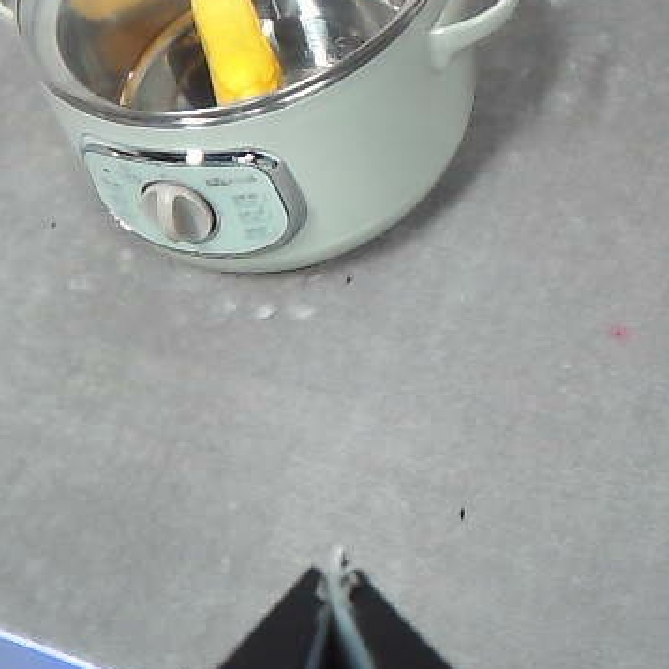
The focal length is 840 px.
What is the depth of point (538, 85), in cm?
54.5
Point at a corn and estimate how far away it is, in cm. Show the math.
Location: (231, 38)
Opposite edges: (201, 43), (261, 26)
Span in pixels = sqrt((261 - 201)^2 + (43 - 26)^2) = 62 px
True span: about 3.6 cm
Distance = focal length * true span / span in pixels = 840 * 3.6 / 62 = 48.8 cm
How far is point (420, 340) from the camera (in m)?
0.480
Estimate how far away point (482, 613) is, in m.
0.406
